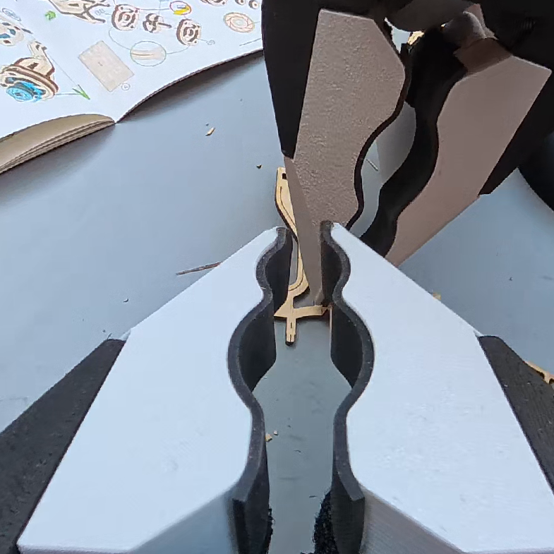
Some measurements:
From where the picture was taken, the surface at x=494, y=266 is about 0.24 m away.
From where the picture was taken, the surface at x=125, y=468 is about 0.08 m away.
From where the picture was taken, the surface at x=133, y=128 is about 0.24 m away.
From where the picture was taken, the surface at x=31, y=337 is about 0.19 m away.
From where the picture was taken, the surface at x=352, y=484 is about 0.07 m away.
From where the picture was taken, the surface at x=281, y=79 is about 0.15 m away.
